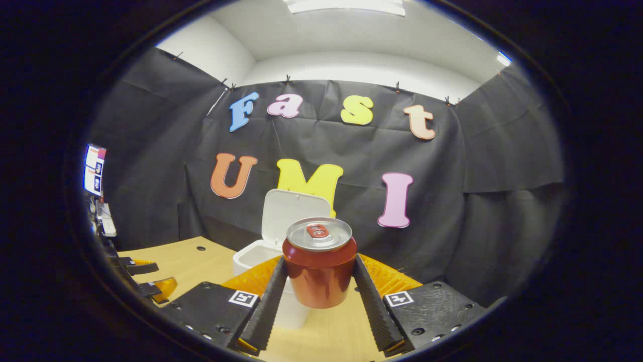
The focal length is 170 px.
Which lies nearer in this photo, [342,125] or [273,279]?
[273,279]

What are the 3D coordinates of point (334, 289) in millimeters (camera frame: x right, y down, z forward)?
(10, 100, 110)

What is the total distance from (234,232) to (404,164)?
3.382ft

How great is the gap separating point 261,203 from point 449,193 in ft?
3.372

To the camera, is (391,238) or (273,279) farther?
(391,238)

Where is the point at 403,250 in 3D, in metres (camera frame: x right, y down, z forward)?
(0.418, 0.382, 0.702)

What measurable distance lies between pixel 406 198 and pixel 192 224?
1361 mm

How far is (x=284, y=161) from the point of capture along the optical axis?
83.7 centimetres

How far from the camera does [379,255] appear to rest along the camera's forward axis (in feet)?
2.375

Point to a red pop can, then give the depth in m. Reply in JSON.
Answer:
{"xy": [319, 266], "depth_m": 0.100}

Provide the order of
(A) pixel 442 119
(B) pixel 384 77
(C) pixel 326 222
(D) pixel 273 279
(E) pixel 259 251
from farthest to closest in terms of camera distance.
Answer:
(B) pixel 384 77 → (A) pixel 442 119 → (E) pixel 259 251 → (C) pixel 326 222 → (D) pixel 273 279

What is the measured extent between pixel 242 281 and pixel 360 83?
1.184 m

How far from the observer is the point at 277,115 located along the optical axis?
892 mm

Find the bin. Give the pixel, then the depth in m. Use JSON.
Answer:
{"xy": [253, 256], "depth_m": 0.385}

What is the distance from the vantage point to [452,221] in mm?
644

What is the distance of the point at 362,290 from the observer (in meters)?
0.091

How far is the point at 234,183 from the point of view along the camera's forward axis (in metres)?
0.843

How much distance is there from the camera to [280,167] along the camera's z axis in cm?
83.5

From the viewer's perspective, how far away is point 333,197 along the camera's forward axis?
0.790 metres
